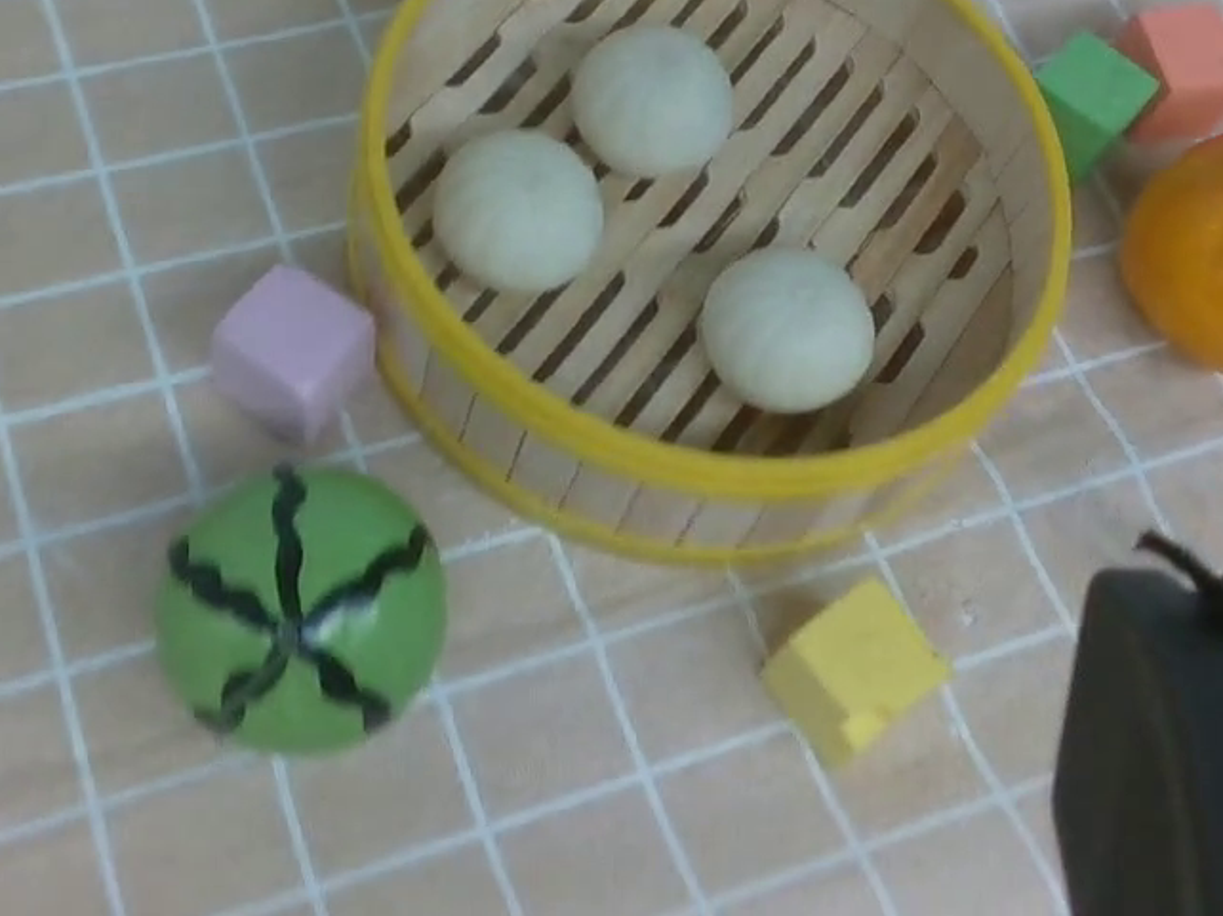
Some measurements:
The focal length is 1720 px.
A snug case is made for the watermelon ball and another for the basket @ (890, 162). Which case should the gripper reach for to store the watermelon ball, the smaller box or the bigger box? -> the smaller box
Would the watermelon ball take up less room on the table than the basket @ (890, 162)? -> yes
Which way should the watermelon ball slide to get closer to the centre of the photo, left or right? -> right
